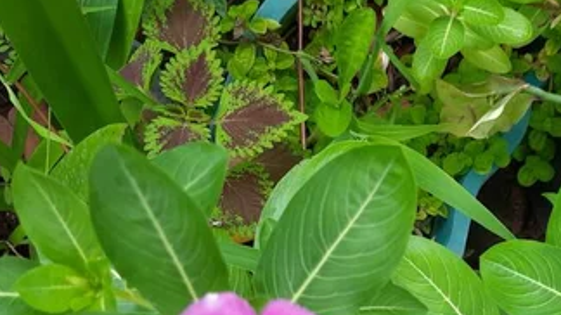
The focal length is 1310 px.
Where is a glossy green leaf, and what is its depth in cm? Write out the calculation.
Pixel: (153, 231)
Edge pixels: (99, 151), (196, 298)
Size in the image = sqrt((196 - 99)**2 + (298 - 151)**2) = 176 px
True size ~ 4.8 cm
Depth = focal length * true size / size in the image = 1310 * 4.8 / 176 = 35.7 cm
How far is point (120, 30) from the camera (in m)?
0.533
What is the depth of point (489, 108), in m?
0.632
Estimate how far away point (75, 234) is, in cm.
38.6
